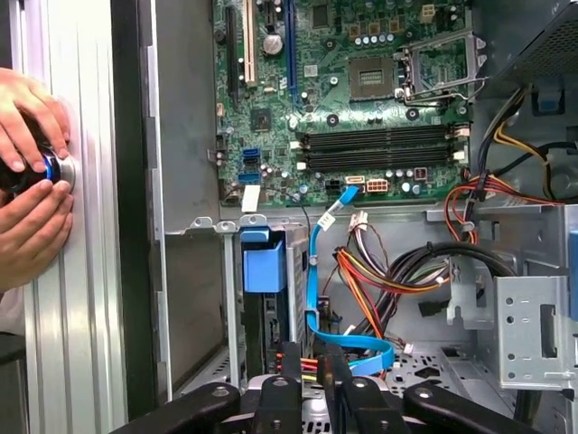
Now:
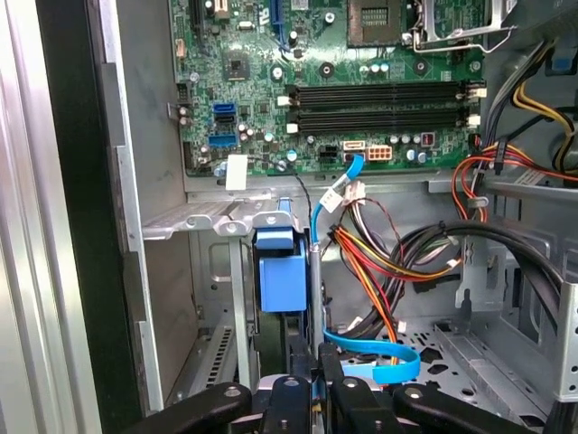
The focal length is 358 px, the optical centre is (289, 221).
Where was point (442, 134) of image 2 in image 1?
[436, 169]
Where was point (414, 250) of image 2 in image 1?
[405, 268]
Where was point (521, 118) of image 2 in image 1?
[513, 154]
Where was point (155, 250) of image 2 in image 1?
[185, 257]
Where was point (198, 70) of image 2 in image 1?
[233, 125]
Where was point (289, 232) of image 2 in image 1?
[266, 231]
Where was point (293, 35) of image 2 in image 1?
[304, 95]
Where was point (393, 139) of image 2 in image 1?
[388, 174]
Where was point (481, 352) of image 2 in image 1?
[482, 374]
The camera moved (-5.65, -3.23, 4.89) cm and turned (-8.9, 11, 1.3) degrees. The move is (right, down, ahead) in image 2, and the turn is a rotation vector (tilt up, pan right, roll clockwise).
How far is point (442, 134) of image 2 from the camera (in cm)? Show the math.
Match in image 1: (436, 169)
Lens distortion: small
Without the rotation = (436, 169) rotated by (8.9, -11, -1.3) degrees = (362, 113)
Shift in x = 362 − 442 = -80 px
Pixels from centre = 362 − 289 = 73 px
Depth = (focal length × move right − pixels from centre × move ahead) / shift = (358 × (-5.65) − 73 × 4.89) / (-80) = (-2022.7 − 356.97) / (-80) = -2379.67 / (-80) = 29.7 cm
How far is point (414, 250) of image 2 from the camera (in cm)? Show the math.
Match in image 1: (405, 268)
Lens distortion: small
Without the rotation = (405, 268) rotated by (8.9, -11, -1.3) degrees = (332, 209)
Shift in x = 332 − 414 = -82 px
Pixels from centre = 332 − 289 = 43 px
Depth = (focal length × move right − pixels from centre × move ahead) / shift = (358 × (-5.65) − 43 × 4.89) / (-82) = (-2022.7 − 210.27) / (-82) = -2232.97 / (-82) = 27.2 cm
